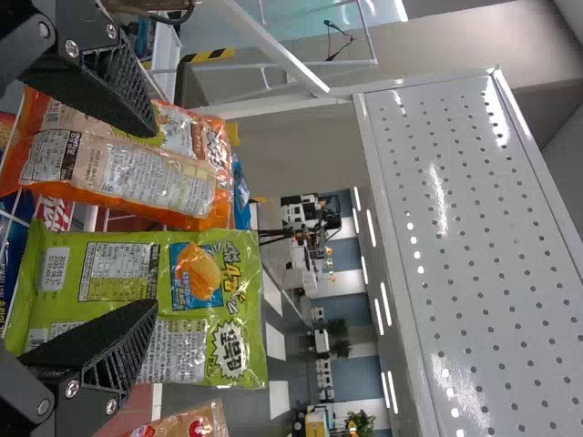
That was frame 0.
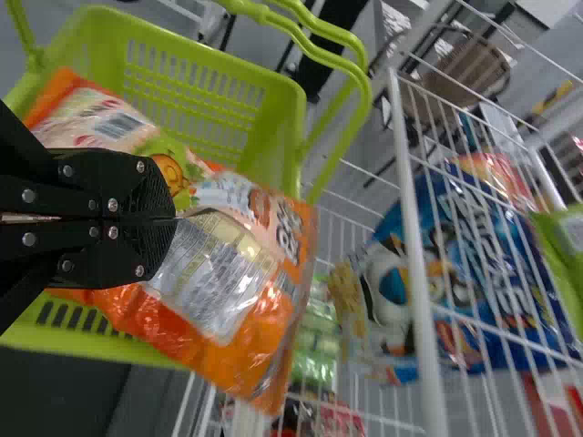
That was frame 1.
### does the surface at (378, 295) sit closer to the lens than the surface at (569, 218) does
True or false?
False

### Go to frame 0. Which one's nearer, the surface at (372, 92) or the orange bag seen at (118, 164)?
Looks like the orange bag seen at (118, 164).

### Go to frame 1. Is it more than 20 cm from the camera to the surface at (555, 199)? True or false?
True

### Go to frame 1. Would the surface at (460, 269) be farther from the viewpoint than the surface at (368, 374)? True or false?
False

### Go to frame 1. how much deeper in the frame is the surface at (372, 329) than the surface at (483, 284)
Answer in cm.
7 cm.

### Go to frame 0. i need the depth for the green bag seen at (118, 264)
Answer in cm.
It's 34 cm away.

